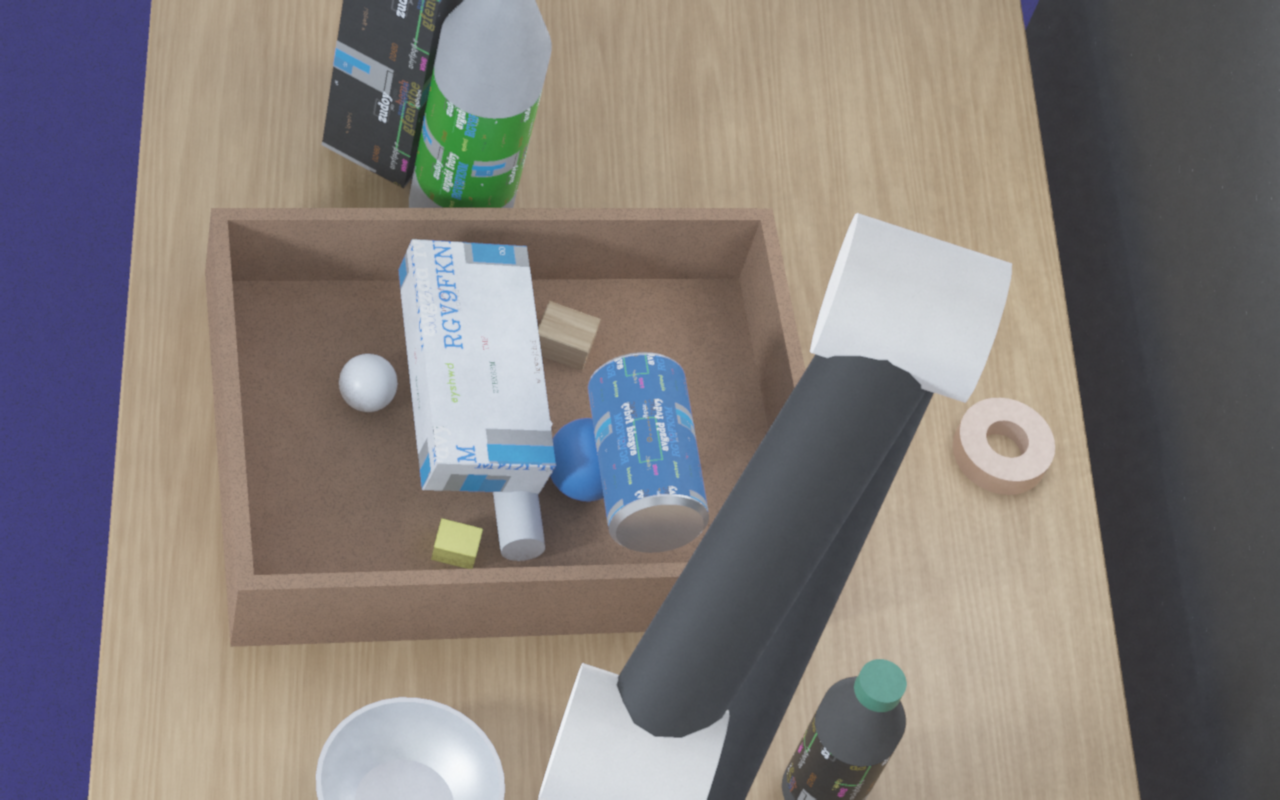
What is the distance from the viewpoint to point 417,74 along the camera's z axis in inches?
75.58

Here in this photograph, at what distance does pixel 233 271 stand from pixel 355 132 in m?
0.145

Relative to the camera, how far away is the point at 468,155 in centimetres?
191.6

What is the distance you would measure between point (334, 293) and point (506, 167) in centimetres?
15.3

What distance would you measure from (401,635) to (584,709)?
550 millimetres

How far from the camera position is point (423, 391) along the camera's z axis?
1847 millimetres

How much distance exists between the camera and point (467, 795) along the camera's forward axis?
175.5cm

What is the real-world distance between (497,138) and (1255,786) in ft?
2.211

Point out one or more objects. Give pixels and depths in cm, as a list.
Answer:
- bottle (849, 736): 170.7 cm

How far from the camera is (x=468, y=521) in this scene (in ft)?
6.148

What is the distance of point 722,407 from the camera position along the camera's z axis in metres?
1.965

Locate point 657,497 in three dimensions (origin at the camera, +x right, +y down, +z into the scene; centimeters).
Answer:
(1.1, 6.3, 177.1)

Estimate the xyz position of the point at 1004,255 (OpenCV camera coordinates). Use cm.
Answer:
(27.7, -11.0, 209.6)

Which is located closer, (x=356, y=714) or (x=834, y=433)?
(x=834, y=433)

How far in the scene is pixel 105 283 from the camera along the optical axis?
2707mm

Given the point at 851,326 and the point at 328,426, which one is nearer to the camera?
the point at 851,326

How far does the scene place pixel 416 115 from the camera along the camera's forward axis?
195.3 cm

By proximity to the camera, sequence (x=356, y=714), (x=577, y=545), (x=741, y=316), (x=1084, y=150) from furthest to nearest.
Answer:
(x=1084, y=150)
(x=741, y=316)
(x=577, y=545)
(x=356, y=714)
